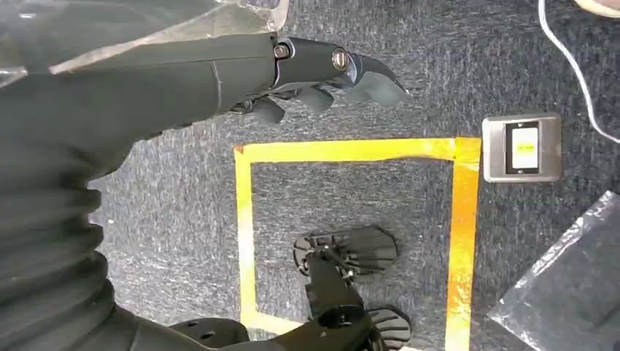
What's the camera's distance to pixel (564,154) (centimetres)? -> Around 51.7 cm.
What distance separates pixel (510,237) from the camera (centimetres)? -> It's 55.9 cm away.
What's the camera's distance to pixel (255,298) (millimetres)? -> Pixel (255,298) sits about 788 mm away.
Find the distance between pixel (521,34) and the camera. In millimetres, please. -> It's roughly 520 mm from the lens.
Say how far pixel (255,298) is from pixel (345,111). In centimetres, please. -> It's about 51.1 cm.
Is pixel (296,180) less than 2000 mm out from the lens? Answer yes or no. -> Yes.
